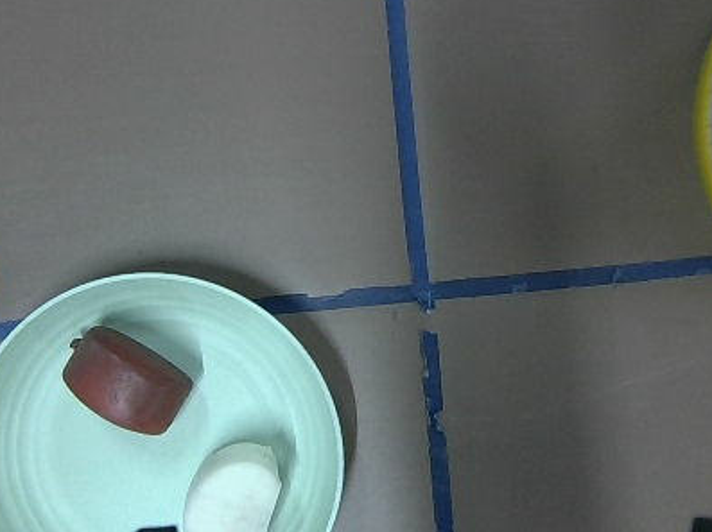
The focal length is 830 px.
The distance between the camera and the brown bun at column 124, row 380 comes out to 41.8 centimetres.
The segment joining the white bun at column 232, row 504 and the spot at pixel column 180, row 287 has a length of 11.4 centimetres.
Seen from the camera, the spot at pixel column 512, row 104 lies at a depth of 44.7 centimetres.
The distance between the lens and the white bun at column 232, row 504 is 42.3 centimetres.
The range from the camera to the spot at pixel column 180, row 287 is 43.5 centimetres.
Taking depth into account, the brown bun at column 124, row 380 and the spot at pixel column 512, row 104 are 24.8 centimetres apart.
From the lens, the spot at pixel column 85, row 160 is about 45.4 centimetres away.
